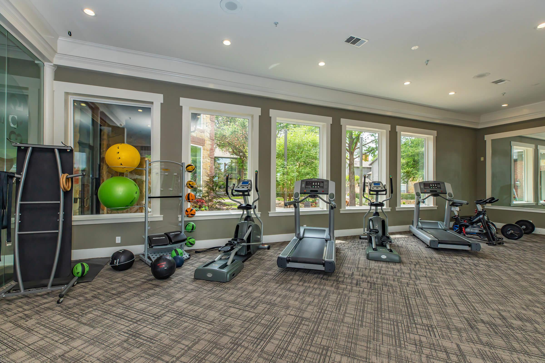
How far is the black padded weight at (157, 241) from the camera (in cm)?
361.7
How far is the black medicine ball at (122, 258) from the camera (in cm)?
328.1
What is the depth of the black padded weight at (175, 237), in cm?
374.2
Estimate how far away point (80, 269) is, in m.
2.88
